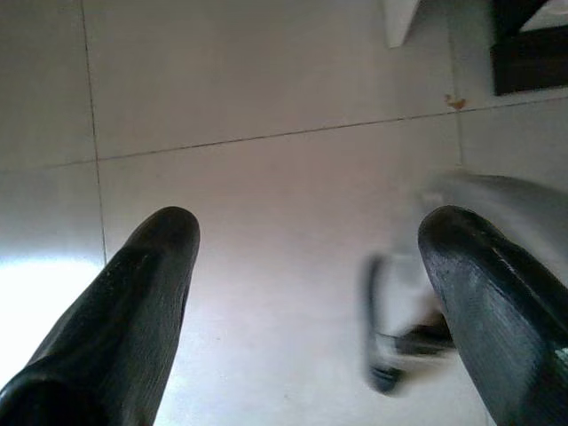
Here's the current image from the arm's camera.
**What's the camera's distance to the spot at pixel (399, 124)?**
54.8 cm

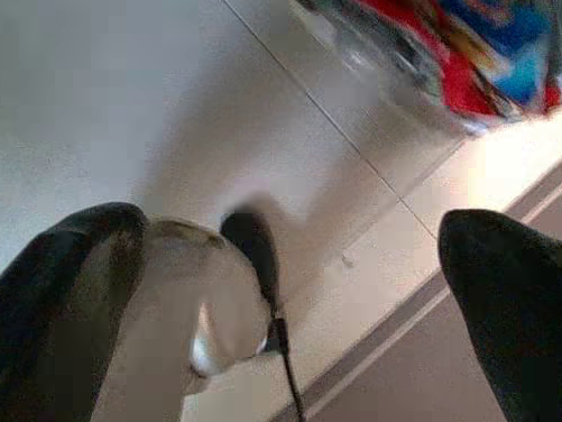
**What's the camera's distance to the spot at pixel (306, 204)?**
68.2 cm

